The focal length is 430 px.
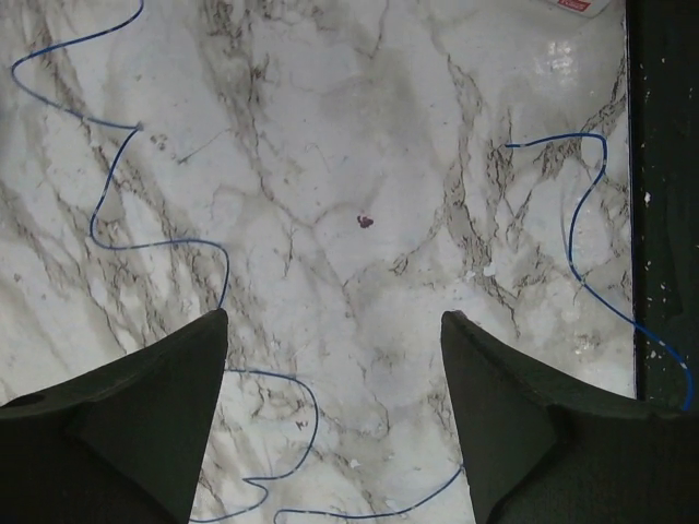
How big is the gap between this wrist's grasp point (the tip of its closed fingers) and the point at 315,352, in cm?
14.1

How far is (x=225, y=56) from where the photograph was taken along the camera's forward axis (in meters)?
0.245

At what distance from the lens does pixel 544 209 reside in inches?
9.00

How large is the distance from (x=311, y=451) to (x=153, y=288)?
6.34 inches

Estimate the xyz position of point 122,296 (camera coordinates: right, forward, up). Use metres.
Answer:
(-0.166, 0.307, -0.021)

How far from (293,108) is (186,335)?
169 mm

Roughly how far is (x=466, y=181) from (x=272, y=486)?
26.2cm

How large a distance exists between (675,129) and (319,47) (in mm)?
185

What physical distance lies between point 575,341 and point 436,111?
151 mm

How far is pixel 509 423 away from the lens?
0.084 meters

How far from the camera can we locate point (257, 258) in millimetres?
275

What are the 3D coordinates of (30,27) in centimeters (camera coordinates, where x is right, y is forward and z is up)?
(-20.4, 26.8, 15.1)

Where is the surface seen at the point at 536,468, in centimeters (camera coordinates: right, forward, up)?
(3.1, 7.2, -3.4)

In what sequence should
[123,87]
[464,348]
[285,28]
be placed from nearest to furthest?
1. [464,348]
2. [285,28]
3. [123,87]

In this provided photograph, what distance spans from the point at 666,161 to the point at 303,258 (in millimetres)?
201

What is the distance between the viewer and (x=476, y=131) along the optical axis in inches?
8.90

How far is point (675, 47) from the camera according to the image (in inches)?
7.78

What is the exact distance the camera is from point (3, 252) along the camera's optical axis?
322 millimetres

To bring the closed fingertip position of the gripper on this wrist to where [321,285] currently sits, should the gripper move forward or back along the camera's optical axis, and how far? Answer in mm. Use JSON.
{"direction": "forward", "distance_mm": 121}

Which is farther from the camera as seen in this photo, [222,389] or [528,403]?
[222,389]

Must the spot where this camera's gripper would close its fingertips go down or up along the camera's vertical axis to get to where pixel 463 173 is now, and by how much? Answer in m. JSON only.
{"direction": "up", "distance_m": 0.070}

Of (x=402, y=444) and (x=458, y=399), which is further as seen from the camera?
(x=402, y=444)

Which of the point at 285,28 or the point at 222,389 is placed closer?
the point at 285,28

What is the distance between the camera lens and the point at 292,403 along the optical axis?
0.298 m

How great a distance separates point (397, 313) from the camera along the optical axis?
10.37 inches

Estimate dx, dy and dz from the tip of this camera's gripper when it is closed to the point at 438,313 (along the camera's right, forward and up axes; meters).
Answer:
(0.058, 0.108, -0.009)

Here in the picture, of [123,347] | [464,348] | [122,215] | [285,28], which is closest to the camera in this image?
[464,348]
